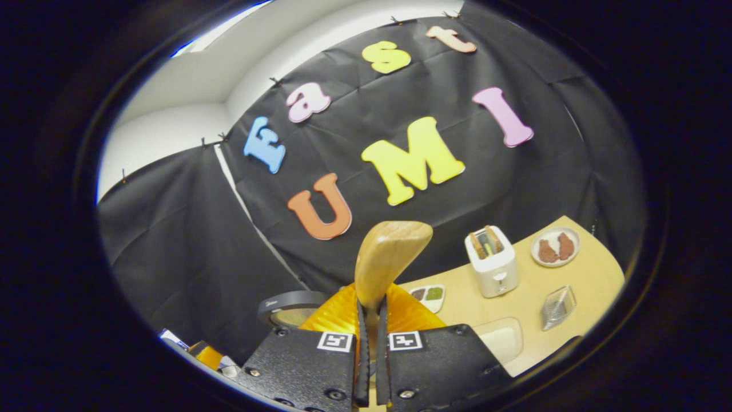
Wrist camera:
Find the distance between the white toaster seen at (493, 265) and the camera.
~384 mm

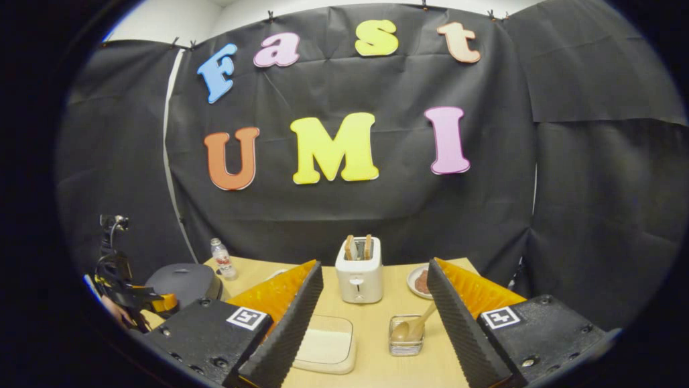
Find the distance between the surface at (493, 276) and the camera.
~828 mm

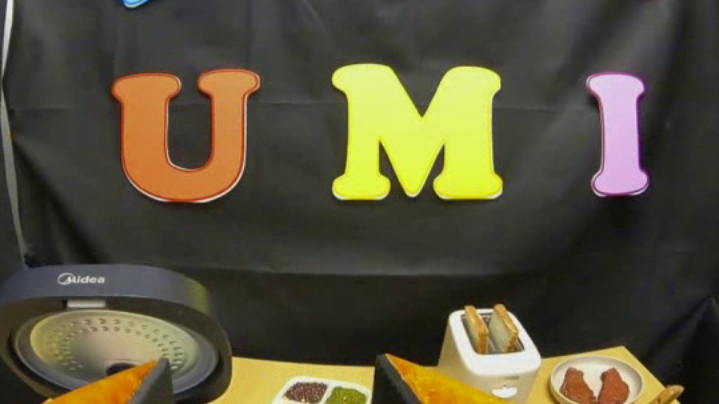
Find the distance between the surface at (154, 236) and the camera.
~820 mm

